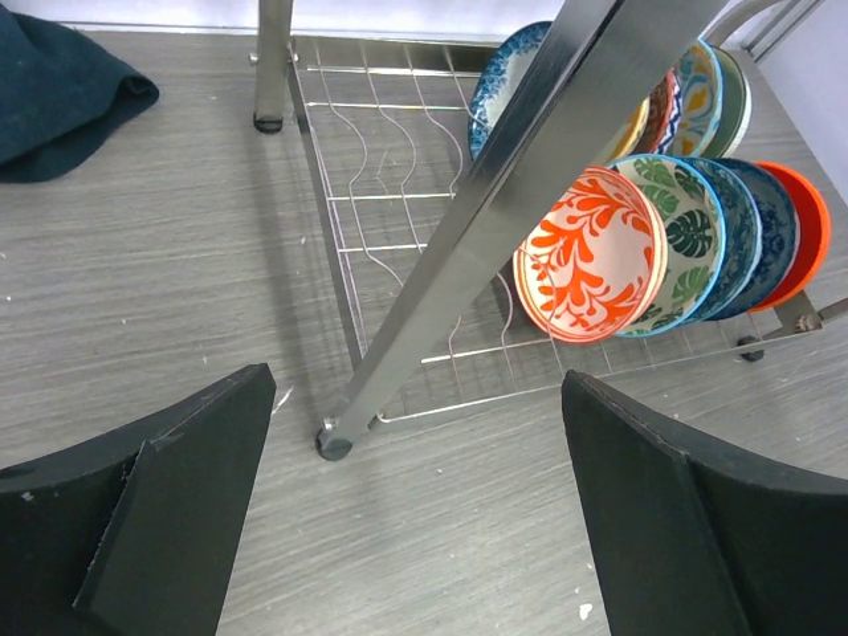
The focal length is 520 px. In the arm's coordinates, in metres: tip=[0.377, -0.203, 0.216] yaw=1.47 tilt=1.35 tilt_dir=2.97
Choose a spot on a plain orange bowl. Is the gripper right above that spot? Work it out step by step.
Plain orange bowl: at (814, 217)
Going straight down, the gripper lands at: (329, 484)
Error right in the image: about 0.295 m
Error up in the image: about 0.167 m
Image right, in the arm's axes = (cos(yaw), sin(yaw)) = (cos(1.47), sin(1.47)) = (0.101, 0.995)
Image up, in the arm's axes = (-sin(yaw), cos(yaw)) = (-0.995, 0.101)
Move = error right * image right + error up * image up = 0.295 * (0.101, 0.995) + 0.167 * (-0.995, 0.101) = (-0.136, 0.310) m
Goal = tip + move = (0.377, -0.203) + (-0.136, 0.310) = (0.241, 0.107) m
Distance to move = sqrt((-0.136)^2 + 0.310^2) = 0.339 m
Lined up (within 0.02 m)? 0.339 >= 0.02, so no
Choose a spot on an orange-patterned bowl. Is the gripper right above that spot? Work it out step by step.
Orange-patterned bowl: at (590, 265)
Going straight down, the gripper lands at: (329, 484)
Error right in the image: about 0.168 m
Error up in the image: about 0.154 m
Image right, in the arm's axes = (cos(yaw), sin(yaw)) = (cos(1.47), sin(1.47)) = (0.101, 0.995)
Image up, in the arm's axes = (-sin(yaw), cos(yaw)) = (-0.995, 0.101)
Move = error right * image right + error up * image up = 0.168 * (0.101, 0.995) + 0.154 * (-0.995, 0.101) = (-0.136, 0.183) m
Goal = tip + move = (0.377, -0.203) + (-0.136, 0.183) = (0.241, -0.020) m
Distance to move = sqrt((-0.136)^2 + 0.183^2) = 0.228 m
Lined up (within 0.02 m)? 0.228 >= 0.02, so no
